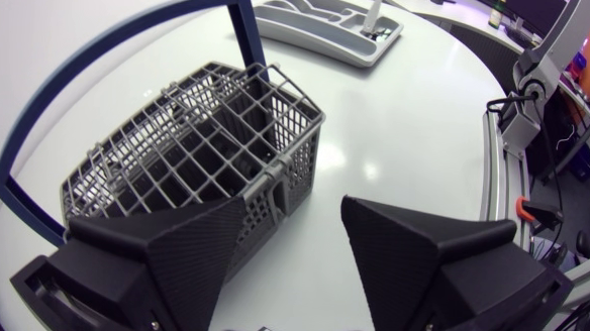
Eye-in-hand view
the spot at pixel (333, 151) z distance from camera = 11.7 inches
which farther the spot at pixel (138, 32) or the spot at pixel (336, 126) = the spot at pixel (336, 126)
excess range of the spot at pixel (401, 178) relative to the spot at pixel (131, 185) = 5.5 inches
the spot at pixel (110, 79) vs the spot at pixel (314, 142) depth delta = 9.8 inches
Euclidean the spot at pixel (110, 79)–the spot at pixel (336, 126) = 23.4 inches
